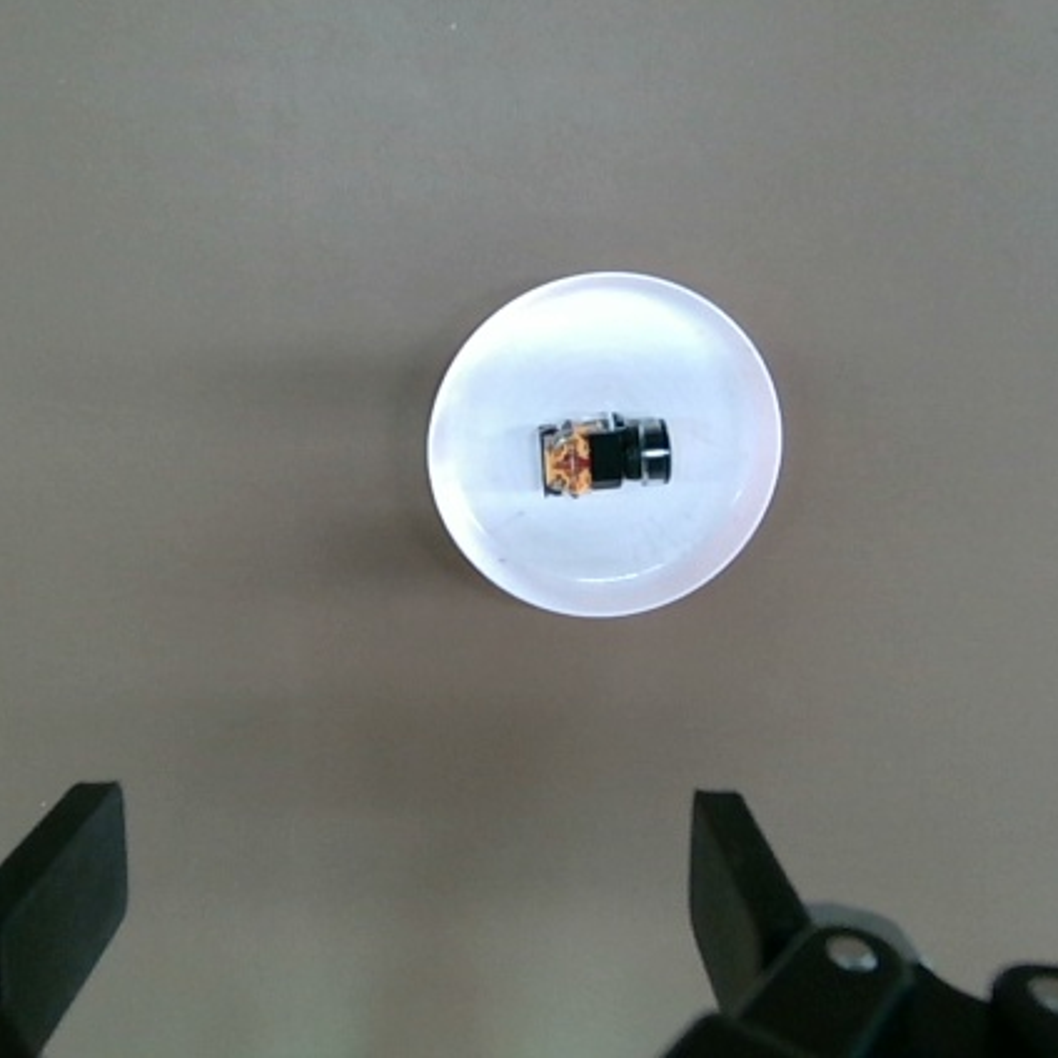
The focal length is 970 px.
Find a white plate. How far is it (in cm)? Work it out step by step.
Location: (627, 345)
Edges: (427, 444), (779, 444)
Size in pixels = 779 − 427 = 352 px
Actual size ≈ 18.5 cm
Distance from the camera = focal length × actual size ÷ size in pixels = 970 × 18.5 ÷ 352 = 51.0 cm
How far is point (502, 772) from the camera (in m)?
0.571
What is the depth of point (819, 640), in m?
0.554
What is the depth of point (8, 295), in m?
0.496
